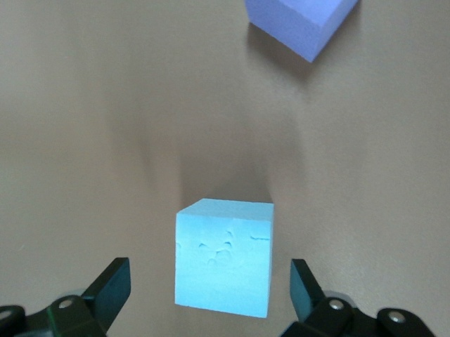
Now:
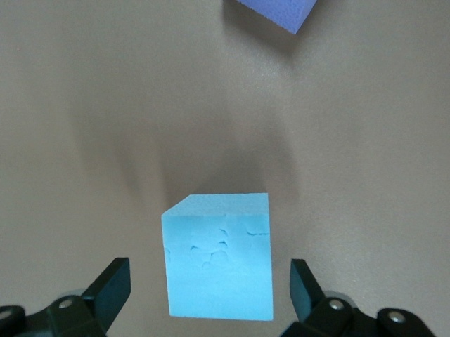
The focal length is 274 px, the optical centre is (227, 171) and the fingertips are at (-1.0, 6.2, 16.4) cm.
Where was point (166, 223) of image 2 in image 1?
[180, 221]
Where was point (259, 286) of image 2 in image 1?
[256, 285]
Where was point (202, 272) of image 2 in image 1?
[207, 268]
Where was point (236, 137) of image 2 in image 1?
[249, 151]
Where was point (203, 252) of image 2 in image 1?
[209, 250]
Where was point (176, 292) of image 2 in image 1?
[182, 283]
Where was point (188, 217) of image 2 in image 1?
[199, 217]
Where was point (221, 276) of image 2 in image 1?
[224, 273]
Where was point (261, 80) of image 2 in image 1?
[276, 101]
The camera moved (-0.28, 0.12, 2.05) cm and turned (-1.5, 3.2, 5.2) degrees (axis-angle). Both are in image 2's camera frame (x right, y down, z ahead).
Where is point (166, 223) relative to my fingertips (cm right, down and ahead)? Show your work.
In image 1: (180, 221)
Lens distortion: small
Corrected for the turn = (180, 221) rotated by (1.5, -3.2, -5.2) degrees = (169, 219)
Disparity in y = 219 - 223 = -4 px, too small to triangulate
Estimated depth ≈ 15.1 cm
Right of the camera = (x - centre x) · depth / focal length = (166 - 227) · 15.1 / 274 = -3.4 cm
Down from the camera = (y - centre y) · depth / focal length = (223 - 171) · 15.1 / 274 = 2.9 cm
Offset = (right, down, depth) - fingertips = (-3.4, 2.9, 15.1) - (-1.0, 6.2, 16.4) = (-2.4, -3.3, -1.3) cm
Between the fingers? no
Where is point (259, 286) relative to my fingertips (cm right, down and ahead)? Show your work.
In image 1: (256, 285)
Lens distortion: small
Corrected for the turn = (256, 285) rotated by (1.5, -3.2, -5.2) degrees = (250, 274)
Disparity in y = 274 - 286 = -12 px
Pixels from centre = 274 - 171 = 103 px
Depth = (focal length · move down - pixels from centre · move ahead) / disparity = (274 · 0.12 - 103 · 2.05) / (-12) = (32.88 - 211.15) / (-12) = -178.27 / (-12) = 14.9 cm
Right of the camera = (x - centre x) · depth / focal length = (259 - 227) · 14.9 / 274 = 1.7 cm
Down from the camera = (y - centre y) · depth / focal length = (286 - 171) · 14.9 / 274 = 6.3 cm
Offset = (right, down, depth) - fingertips = (1.7, 6.3, 14.9) - (-1.0, 6.2, 16.4) = (2.7, 0.1, -1.5) cm
Between the fingers? maybe
